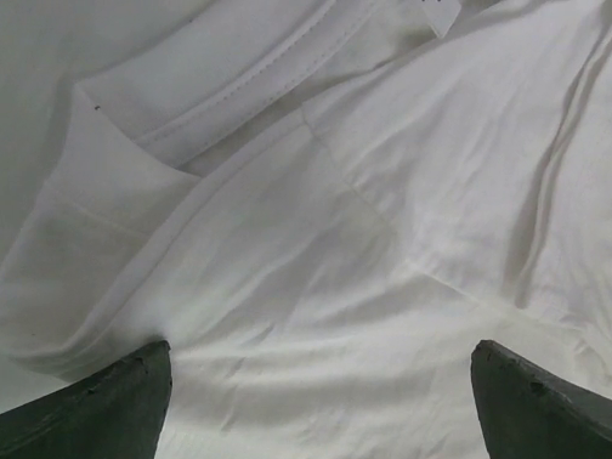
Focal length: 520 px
> Find the distance between the white cloth at column 544, row 191 and the camera.
[A] 301 millimeters
[B] 473 millimeters
[C] 123 millimeters
[D] 192 millimeters
D
> How far should you strafe to line up with the white cloth at column 544, row 191?
[A] right: 84 millimeters
[B] left: 84 millimeters
A
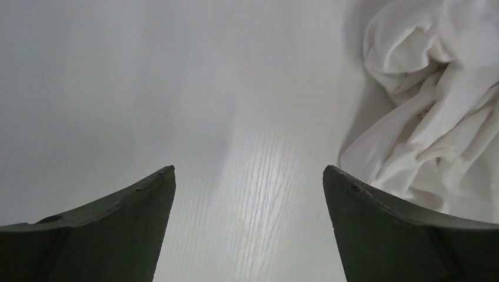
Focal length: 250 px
> Find the distance between the white cloth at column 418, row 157 and the camera.
[A] 473 millimeters
[B] 253 millimeters
B
> How far should you strafe to line up with the white cloth?
[A] left: 170 millimeters
[B] right: 170 millimeters
B
